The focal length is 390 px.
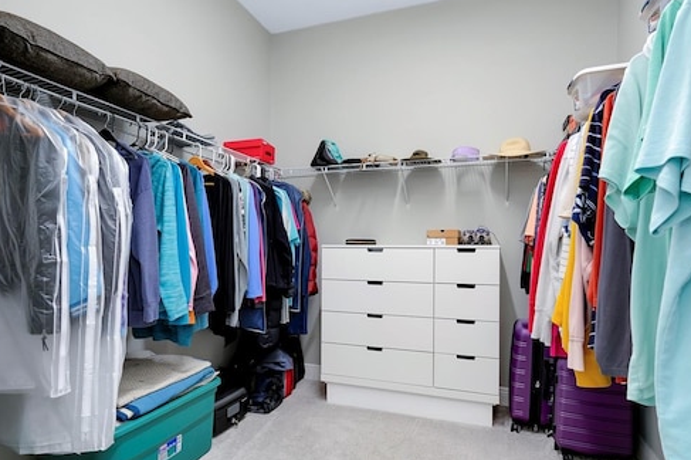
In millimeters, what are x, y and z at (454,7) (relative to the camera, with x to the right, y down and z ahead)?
(785, -1584, 2937)

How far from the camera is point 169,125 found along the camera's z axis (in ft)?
6.85

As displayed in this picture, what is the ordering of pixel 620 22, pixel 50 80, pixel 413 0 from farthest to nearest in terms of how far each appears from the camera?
1. pixel 413 0
2. pixel 620 22
3. pixel 50 80

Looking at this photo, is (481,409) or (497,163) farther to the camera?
(497,163)

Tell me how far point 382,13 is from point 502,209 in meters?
1.75

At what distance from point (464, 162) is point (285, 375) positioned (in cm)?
193

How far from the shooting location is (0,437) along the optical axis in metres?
1.16

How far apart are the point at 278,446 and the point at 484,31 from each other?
2.98 metres

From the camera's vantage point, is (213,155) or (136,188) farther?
(213,155)

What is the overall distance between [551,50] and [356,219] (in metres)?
1.74

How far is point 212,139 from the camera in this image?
7.75ft

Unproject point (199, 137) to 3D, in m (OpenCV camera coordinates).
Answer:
(-0.81, -0.51, 2.23)

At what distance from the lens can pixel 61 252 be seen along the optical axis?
1.11m

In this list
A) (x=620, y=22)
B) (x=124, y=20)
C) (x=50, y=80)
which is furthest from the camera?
(x=620, y=22)

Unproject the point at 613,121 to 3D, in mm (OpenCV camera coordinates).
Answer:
(605, -242, 902)

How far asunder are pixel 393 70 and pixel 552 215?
197 cm

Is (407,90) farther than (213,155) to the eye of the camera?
Yes

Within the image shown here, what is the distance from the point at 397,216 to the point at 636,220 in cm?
215

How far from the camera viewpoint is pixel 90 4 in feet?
6.29

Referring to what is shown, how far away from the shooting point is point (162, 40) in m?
2.33

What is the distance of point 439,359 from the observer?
2383 mm

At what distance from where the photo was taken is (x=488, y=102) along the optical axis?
281 cm

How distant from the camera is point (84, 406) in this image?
1134mm
